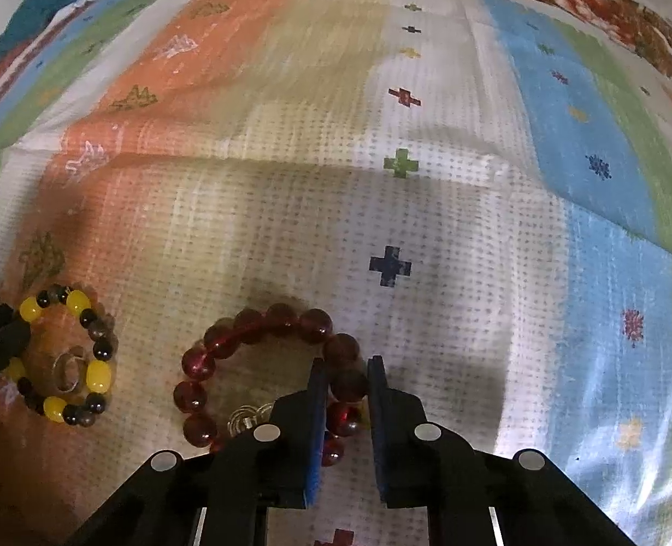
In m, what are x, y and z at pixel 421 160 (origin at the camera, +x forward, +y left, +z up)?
(0.154, -0.041, 0.055)

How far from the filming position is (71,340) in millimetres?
122

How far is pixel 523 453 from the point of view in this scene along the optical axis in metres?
0.063

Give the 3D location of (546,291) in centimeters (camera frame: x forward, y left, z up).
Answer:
(12.9, -9.4, -0.7)

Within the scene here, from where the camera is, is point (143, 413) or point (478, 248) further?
point (478, 248)

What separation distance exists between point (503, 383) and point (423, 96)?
16.4cm

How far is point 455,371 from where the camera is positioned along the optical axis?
0.388 feet

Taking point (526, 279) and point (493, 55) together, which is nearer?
point (526, 279)

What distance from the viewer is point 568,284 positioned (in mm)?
130

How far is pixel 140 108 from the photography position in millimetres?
180

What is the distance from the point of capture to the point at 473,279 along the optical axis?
0.131 metres

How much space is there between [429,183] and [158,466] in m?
0.150

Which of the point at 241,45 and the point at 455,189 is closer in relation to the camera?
the point at 455,189

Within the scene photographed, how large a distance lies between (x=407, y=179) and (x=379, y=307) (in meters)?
0.063

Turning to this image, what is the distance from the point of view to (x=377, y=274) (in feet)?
0.438

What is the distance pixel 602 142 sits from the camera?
0.182 meters

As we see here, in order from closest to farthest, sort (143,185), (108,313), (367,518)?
(367,518) < (108,313) < (143,185)

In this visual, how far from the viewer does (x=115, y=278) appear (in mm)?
134

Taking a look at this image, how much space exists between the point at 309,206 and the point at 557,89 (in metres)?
0.237

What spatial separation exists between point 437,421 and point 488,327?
0.140 ft

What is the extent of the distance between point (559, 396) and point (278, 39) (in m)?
0.286

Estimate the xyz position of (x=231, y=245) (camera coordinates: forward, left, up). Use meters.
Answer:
(0.140, 0.045, 0.012)

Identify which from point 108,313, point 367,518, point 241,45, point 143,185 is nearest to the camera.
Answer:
point 367,518
